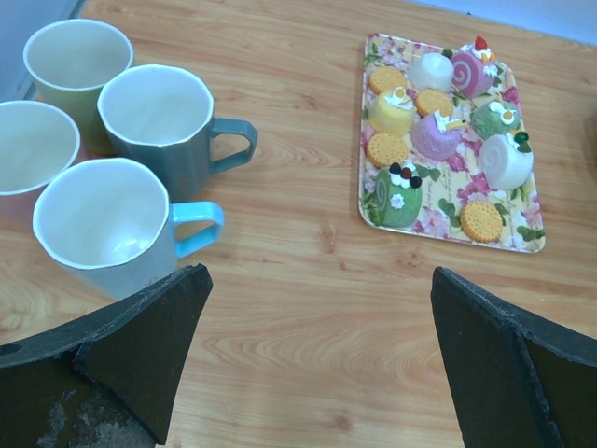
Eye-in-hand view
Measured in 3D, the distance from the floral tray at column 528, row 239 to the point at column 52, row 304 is 0.476 m.
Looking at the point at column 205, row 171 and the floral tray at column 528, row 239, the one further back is the floral tray at column 528, row 239.
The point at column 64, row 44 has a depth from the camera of 0.357 m.
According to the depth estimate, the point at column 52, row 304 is 0.345 m from the camera.
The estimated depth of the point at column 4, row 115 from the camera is 0.307 m.
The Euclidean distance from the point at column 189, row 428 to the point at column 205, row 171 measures 0.212 m.
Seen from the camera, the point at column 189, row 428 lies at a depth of 0.317 m.
